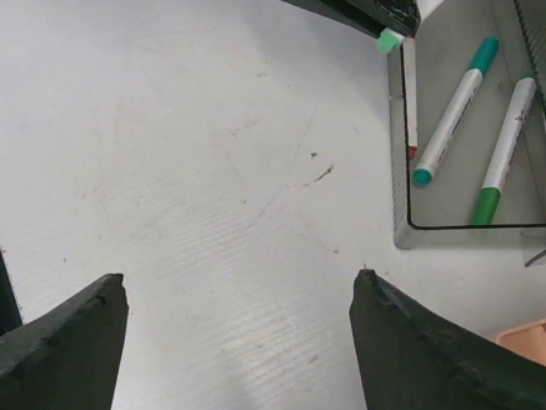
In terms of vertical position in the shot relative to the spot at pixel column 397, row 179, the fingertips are further down.
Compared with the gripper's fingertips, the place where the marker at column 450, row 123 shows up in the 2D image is higher.
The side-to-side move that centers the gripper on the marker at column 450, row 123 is 14.6 centimetres right.
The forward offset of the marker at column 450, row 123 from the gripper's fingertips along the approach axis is 21.1 centimetres.
